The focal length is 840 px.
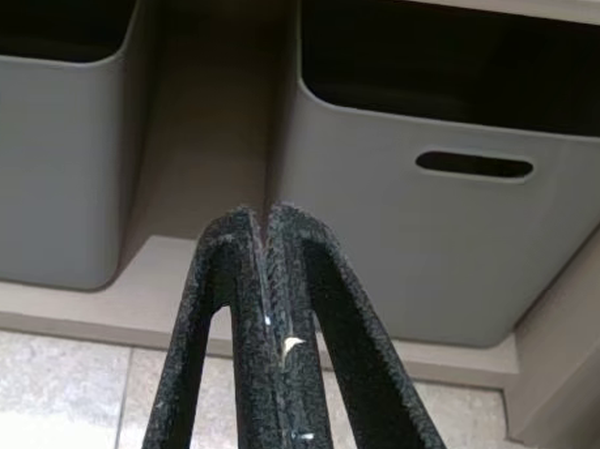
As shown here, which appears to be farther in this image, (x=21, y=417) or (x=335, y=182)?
(x=21, y=417)

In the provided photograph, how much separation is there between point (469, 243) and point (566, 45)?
20.2cm

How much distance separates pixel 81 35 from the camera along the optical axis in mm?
823

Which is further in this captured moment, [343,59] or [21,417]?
[343,59]

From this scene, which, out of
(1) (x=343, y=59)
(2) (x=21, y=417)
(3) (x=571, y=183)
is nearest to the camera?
(3) (x=571, y=183)

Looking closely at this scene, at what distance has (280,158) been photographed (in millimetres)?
649

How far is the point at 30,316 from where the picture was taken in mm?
772

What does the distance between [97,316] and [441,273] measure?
0.315 meters

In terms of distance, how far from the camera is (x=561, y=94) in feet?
2.438

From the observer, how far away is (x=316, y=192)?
2.069ft

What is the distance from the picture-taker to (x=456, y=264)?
69.5 centimetres

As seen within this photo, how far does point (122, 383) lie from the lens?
782 mm

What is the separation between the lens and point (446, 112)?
883mm

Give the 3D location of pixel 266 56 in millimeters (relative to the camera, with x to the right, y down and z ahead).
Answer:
(-44, -201, 1028)

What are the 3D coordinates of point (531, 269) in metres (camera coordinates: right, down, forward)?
(0.182, 0.037, 0.701)

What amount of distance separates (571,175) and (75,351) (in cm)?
46.8

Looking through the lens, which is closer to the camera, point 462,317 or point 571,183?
point 571,183

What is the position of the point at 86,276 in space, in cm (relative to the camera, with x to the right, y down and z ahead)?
(-19.6, 4.7, 75.7)

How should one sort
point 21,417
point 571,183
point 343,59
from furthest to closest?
point 343,59 → point 21,417 → point 571,183

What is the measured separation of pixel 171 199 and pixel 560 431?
1.421ft

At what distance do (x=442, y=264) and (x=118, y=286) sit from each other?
0.305 meters

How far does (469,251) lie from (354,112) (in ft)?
0.594

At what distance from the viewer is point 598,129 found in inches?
26.61
